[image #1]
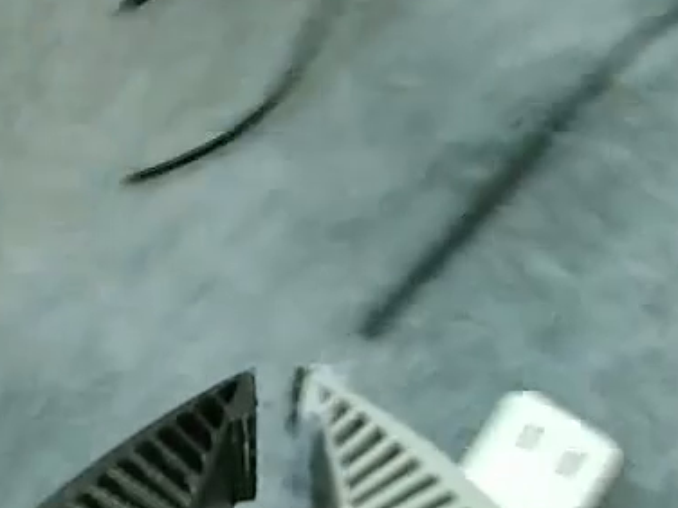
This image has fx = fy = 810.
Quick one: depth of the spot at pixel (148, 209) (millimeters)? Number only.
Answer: 262
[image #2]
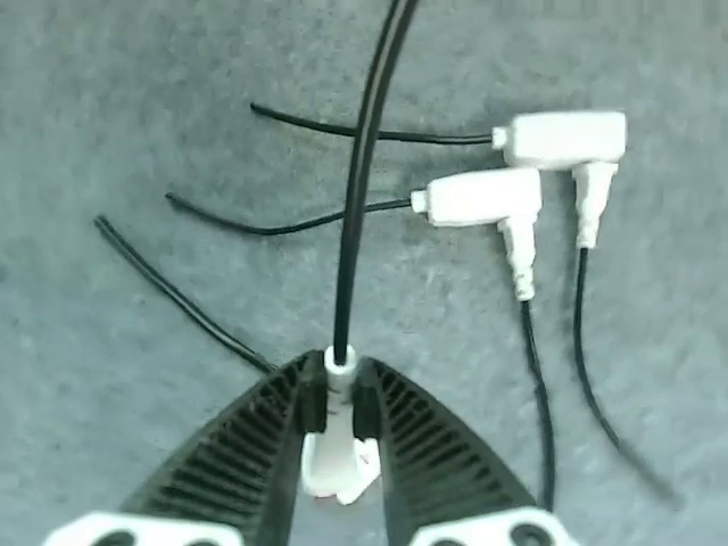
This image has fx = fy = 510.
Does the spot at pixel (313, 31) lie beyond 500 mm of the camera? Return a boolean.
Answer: False
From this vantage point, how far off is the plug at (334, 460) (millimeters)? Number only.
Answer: 133
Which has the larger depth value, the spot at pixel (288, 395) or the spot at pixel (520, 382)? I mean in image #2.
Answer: spot at pixel (520, 382)
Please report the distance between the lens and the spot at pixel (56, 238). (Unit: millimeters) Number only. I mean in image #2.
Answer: 262
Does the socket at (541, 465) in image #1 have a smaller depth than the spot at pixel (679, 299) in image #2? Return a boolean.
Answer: True
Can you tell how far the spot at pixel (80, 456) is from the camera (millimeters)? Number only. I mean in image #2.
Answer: 246
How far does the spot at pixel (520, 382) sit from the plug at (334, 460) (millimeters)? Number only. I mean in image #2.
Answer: 129
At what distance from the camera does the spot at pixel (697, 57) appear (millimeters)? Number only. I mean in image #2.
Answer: 252
